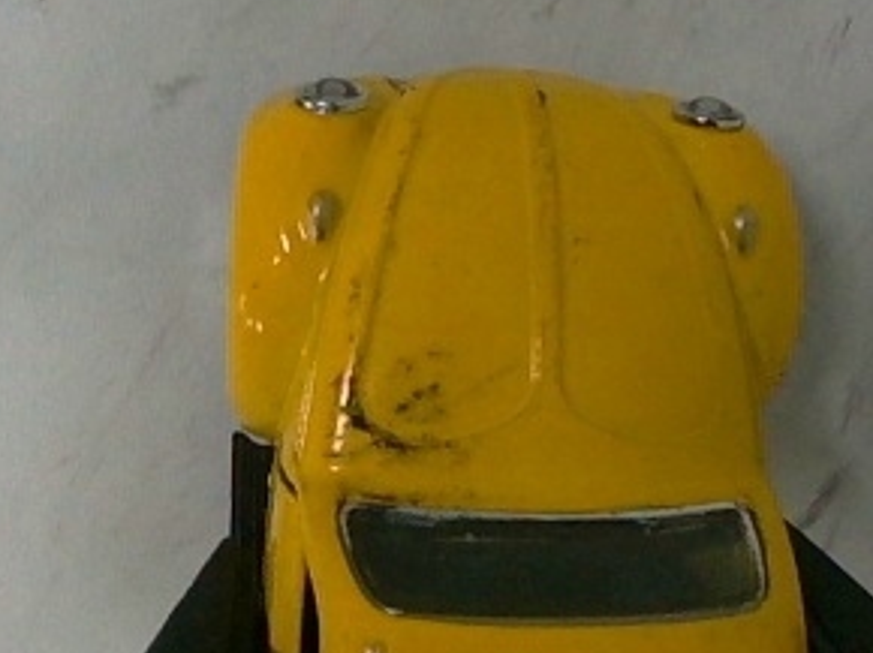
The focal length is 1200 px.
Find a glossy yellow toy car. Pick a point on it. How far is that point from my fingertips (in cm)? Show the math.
Where the fingertips would meet: pixel (444, 572), depth ≈ 10.0 cm
Glossy yellow toy car: pixel (519, 287), depth ≈ 8.4 cm
Ahead = object depth - fingertip depth = 8.4 - 10.0 = -1.6 cm
Right of the fingertips ≈ 0.4 cm
Down from the fingertips ≈ -2.4 cm
Straight-line distance = √(ahead² + right² + down²) = √((-1.6)² + 0.4² + (-2.4)²) = 2.9 cm
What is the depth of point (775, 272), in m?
0.091
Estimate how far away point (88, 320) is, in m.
0.111
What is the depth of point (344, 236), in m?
0.087
